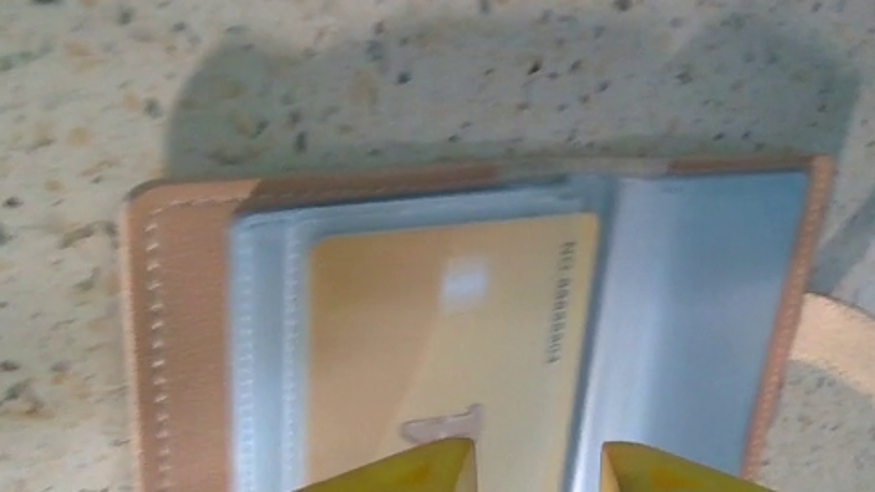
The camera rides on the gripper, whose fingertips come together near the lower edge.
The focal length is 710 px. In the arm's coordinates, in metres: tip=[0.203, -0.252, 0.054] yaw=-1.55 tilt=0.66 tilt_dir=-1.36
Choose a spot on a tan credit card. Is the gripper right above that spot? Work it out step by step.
Tan credit card: pixel (438, 366)
Where the gripper would land: (419, 369)
Error right in the picture ≈ 0.004 m
Error up in the picture ≈ -0.001 m
Picture right, in the arm's axes = (cos(yaw), sin(yaw)) = (cos(-1.55), sin(-1.55)) = (0.021, -1.000)
Picture up, in the arm's axes = (-sin(yaw), cos(yaw)) = (1.000, 0.021)
Move = error right · picture right + error up · picture up = 0.004 · (0.021, -1.000) + (-0.001) · (1.000, 0.021) = (-0.001, -0.004) m
Goal = tip + move = (0.203, -0.252) + (-0.001, -0.004) = (0.202, -0.256) m
Length of the move = √((-0.001)² + (-0.004)²) = 0.004 m
Lined up (within 0.02 m)? 0.004 < 0.02, so yes
